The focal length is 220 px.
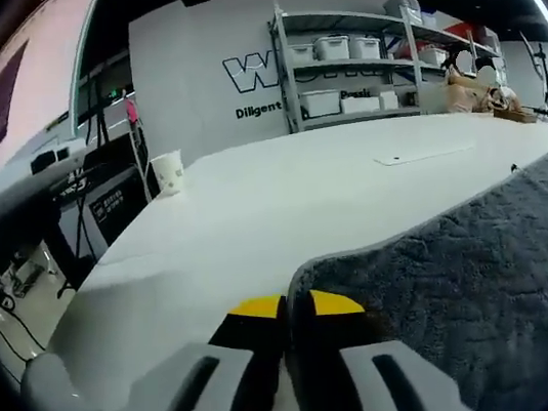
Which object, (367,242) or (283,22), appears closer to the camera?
(367,242)

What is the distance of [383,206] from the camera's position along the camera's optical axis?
0.197m

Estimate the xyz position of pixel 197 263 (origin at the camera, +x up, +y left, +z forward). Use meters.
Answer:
(-0.053, 0.071, 0.185)

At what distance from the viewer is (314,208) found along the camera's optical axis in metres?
0.229

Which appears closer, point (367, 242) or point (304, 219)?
point (367, 242)

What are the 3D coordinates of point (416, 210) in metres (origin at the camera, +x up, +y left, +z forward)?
(-0.006, -0.134, 0.172)

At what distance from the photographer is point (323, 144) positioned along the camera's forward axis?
543 mm

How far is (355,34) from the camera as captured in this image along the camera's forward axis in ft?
6.636

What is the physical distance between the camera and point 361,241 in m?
0.159

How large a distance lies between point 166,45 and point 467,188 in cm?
288.3

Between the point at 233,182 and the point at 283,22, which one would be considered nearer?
the point at 233,182

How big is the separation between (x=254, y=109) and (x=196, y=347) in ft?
8.404

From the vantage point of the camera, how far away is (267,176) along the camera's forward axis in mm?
377

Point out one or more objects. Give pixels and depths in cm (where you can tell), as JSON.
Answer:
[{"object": "white table", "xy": [268, 208], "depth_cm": 25.6}, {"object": "towel", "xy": [473, 290]}, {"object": "paper cup", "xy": [169, 171], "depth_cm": 40.6}]

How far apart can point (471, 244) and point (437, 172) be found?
0.558ft

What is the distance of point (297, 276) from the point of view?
0.129 meters

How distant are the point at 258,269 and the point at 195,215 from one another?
0.165 m

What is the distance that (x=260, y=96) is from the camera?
2288mm
